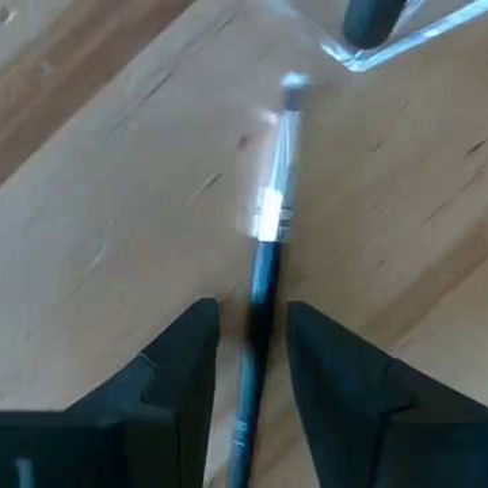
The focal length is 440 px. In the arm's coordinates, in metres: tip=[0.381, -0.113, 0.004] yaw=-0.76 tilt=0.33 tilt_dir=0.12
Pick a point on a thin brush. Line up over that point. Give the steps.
Thin brush: at (258, 293)
Spot straight below the gripper: (258, 325)
Gap right in the picture ~ -0.003 m
Gap up in the picture ~ 0.010 m
Picture right, in the arm's axes = (cos(yaw), sin(yaw)) = (cos(-0.76), sin(-0.76)) = (0.725, -0.689)
Picture up, in the arm's axes = (-sin(yaw), cos(yaw)) = (0.689, 0.725)
Move = gap right * picture right + gap up * picture up = -0.003 * (0.725, -0.689) + 0.010 * (0.689, 0.725) = (0.005, 0.009) m
Target = tip + move = (0.381, -0.113) + (0.005, 0.009) = (0.386, -0.104) m
Distance to move = sqrt(0.005**2 + 0.009**2) = 0.010 m
Lined up already (within 0.02 m)? 0.010 < 0.02, so yes
